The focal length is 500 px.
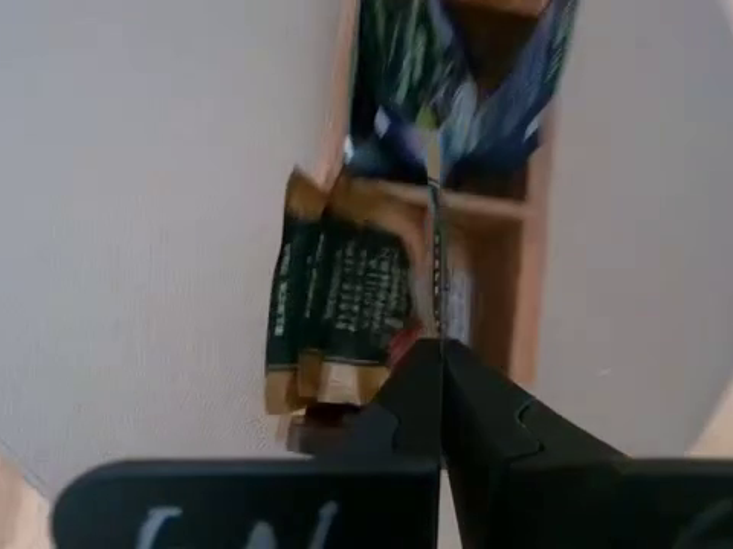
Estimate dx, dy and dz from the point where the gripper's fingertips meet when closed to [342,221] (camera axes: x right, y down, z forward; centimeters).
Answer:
(-2.3, -3.5, 3.5)

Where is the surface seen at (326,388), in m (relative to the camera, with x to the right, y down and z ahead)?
(-0.011, 0.030, 0.133)

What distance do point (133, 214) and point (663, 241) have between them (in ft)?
0.74

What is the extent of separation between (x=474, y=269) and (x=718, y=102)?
0.530 feet

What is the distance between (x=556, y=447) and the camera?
0.06 metres

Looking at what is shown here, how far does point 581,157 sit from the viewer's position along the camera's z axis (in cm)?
21.6

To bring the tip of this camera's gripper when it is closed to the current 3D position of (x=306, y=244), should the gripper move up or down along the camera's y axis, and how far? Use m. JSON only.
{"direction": "up", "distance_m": 0.028}

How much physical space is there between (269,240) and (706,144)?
0.669ft

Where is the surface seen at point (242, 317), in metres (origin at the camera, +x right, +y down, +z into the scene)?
(-0.049, 0.017, 0.198)

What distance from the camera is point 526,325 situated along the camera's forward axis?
153 mm

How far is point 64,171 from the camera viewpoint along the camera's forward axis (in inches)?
7.95

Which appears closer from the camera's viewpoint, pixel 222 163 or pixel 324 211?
pixel 324 211

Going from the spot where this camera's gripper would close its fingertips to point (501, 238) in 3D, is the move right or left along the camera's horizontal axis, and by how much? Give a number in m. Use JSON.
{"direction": "right", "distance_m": 0.029}

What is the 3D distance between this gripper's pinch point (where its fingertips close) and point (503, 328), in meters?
0.06

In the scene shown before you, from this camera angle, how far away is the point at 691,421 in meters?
0.20

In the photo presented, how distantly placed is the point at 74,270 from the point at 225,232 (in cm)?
5.9

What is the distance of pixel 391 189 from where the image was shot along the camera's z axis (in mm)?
152

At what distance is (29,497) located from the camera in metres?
0.18

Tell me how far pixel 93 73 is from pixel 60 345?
0.362ft

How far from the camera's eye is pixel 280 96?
212 mm

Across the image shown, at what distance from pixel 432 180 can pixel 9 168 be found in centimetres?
16.7

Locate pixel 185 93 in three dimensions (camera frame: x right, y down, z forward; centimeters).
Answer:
(-7.5, -7.5, 21.0)

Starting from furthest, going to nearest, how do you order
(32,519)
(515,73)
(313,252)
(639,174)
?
(639,174) > (32,519) > (515,73) > (313,252)

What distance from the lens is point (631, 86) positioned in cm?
22.2

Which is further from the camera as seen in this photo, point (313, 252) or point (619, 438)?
point (619, 438)

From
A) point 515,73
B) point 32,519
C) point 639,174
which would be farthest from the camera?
point 639,174

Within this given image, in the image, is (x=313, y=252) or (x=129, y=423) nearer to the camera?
(x=313, y=252)
